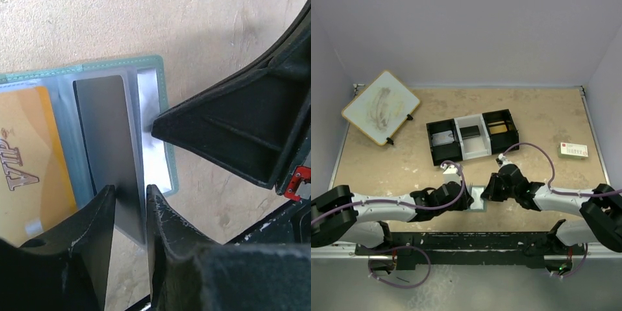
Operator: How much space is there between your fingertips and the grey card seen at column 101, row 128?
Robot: About 37 mm straight-line.
